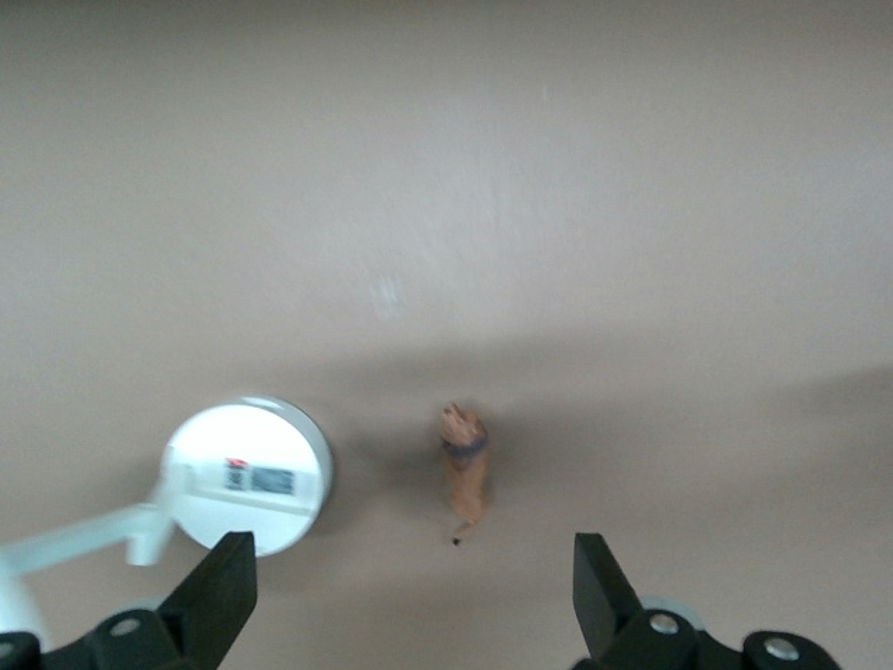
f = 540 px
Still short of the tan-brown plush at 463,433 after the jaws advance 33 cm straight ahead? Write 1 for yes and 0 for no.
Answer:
0
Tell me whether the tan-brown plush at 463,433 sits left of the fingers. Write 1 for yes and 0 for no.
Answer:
0
